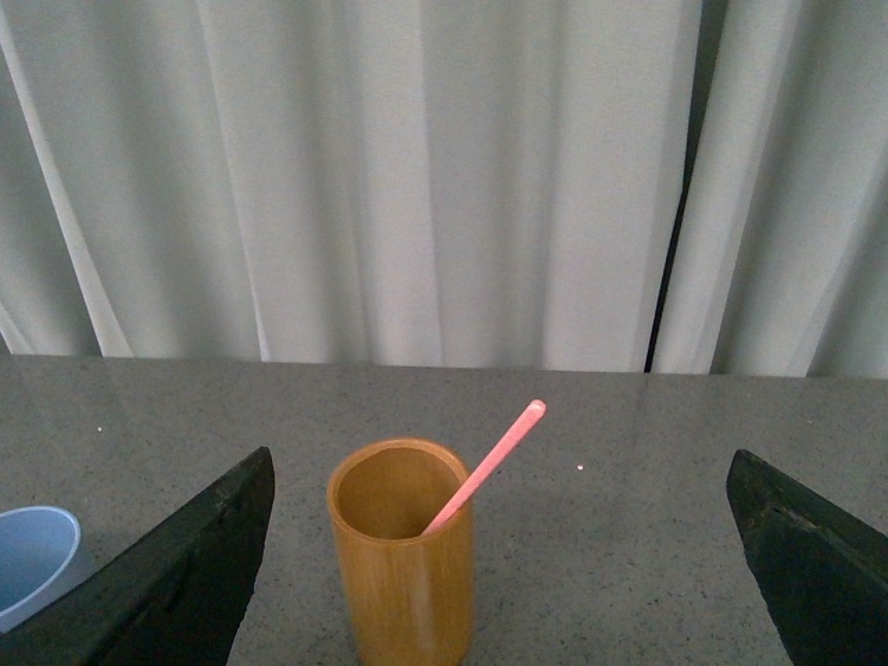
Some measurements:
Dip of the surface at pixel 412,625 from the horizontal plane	89 deg
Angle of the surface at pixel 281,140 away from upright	3 deg
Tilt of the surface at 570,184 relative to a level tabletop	88 deg
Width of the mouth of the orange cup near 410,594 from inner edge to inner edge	7.6 centimetres
